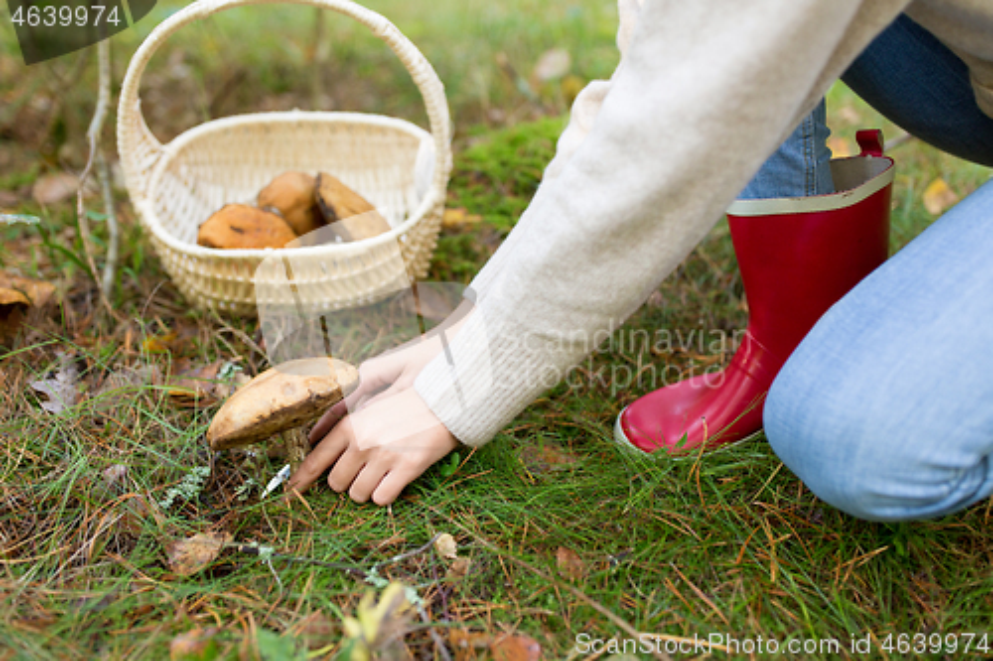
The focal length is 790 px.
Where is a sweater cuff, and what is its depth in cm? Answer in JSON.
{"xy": [481, 380], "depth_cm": 59.1}
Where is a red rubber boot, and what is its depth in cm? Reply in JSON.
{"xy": [777, 302], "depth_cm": 69.0}
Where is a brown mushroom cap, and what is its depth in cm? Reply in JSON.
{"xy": [281, 399], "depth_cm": 56.3}
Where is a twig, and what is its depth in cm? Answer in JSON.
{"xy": [94, 147], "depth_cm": 83.2}
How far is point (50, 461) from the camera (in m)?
0.671
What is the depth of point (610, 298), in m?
0.536
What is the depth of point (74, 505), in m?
0.646
